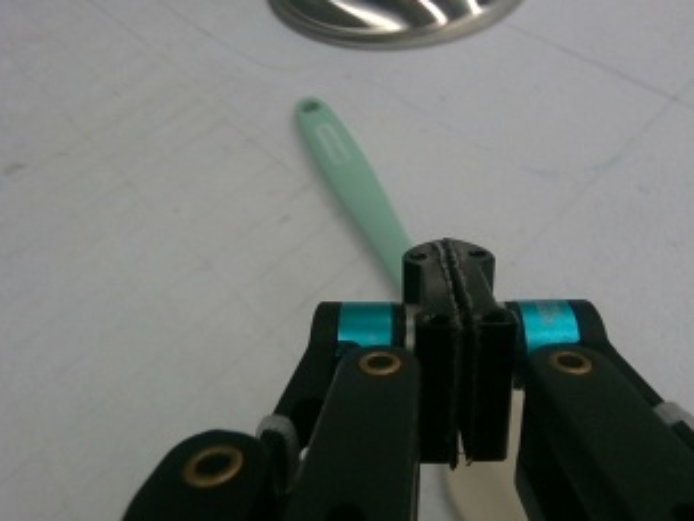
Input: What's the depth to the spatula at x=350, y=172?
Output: Roughly 19.1 cm.
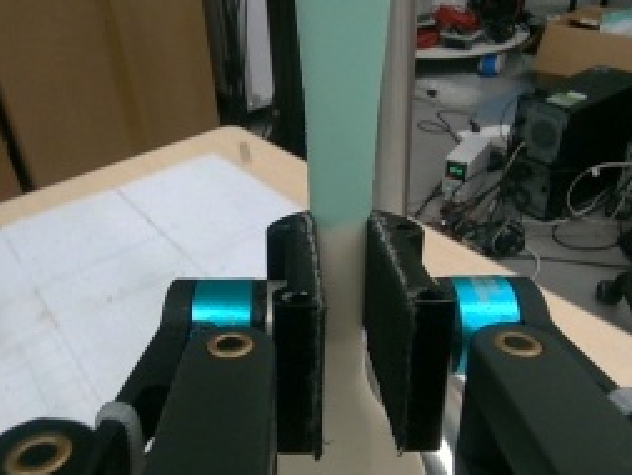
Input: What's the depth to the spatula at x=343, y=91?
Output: Roughly 8.1 cm.
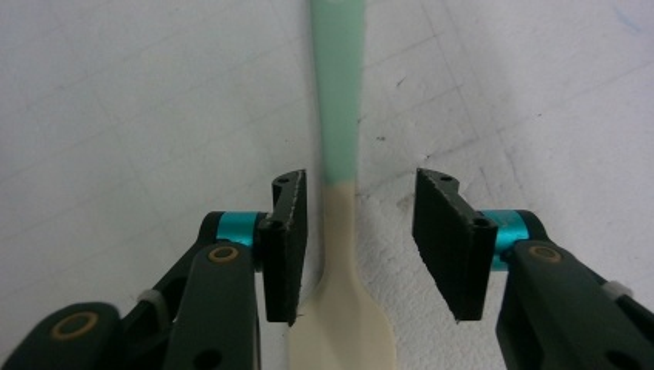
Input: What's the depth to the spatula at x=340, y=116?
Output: Roughly 12.2 cm.
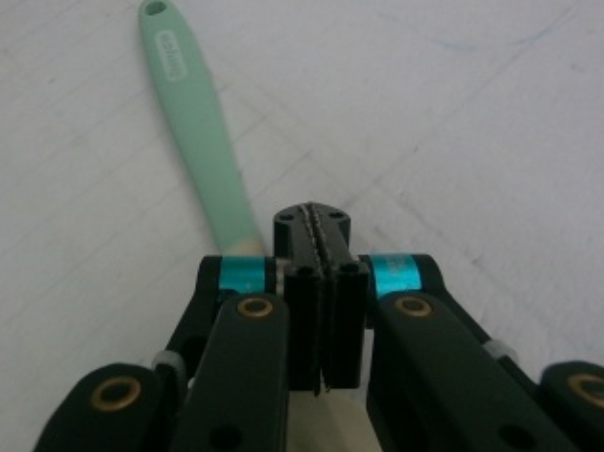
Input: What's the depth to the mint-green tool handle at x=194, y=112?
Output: Roughly 13.0 cm.
